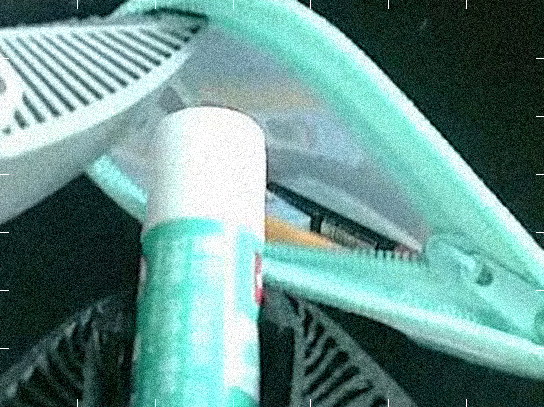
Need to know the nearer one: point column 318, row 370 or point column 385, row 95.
point column 318, row 370
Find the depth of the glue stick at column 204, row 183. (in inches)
5.0 inches
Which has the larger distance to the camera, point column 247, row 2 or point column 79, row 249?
point column 79, row 249
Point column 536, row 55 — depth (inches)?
16.7 inches
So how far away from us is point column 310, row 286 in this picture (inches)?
7.7 inches
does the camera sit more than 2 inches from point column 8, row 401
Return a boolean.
true
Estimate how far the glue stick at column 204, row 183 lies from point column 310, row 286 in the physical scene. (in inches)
3.0 inches
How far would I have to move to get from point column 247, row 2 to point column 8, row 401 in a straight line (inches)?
4.3 inches
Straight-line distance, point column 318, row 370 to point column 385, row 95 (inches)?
3.6 inches
